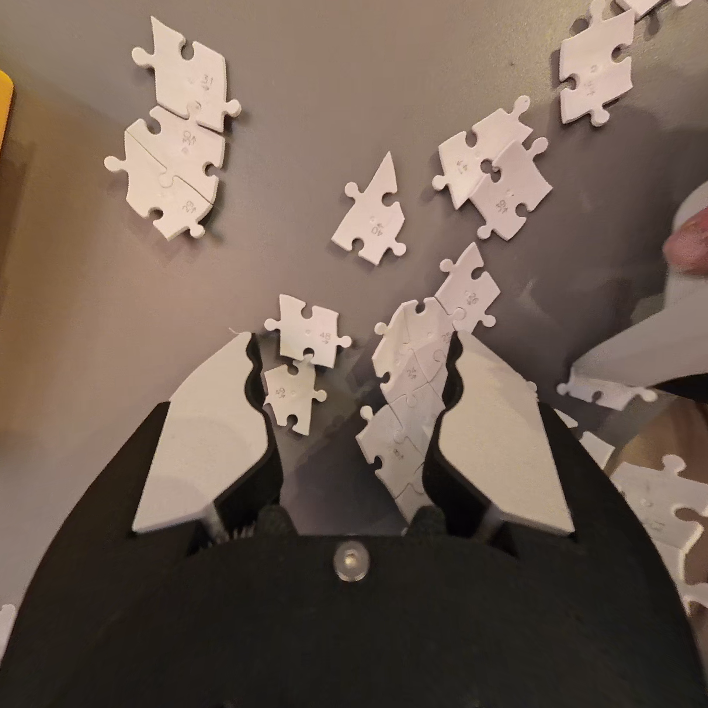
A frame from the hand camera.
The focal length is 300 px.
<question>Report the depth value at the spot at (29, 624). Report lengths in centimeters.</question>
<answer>4.5 cm.</answer>
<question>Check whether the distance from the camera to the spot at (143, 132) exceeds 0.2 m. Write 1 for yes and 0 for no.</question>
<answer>0</answer>
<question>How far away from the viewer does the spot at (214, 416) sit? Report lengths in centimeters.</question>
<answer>8.1 cm.</answer>
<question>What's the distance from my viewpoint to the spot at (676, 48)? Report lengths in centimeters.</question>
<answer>11.6 cm.</answer>
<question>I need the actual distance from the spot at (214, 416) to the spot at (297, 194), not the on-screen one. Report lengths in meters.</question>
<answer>0.099 m.</answer>
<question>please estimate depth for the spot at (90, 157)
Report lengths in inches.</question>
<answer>4.9 in.</answer>
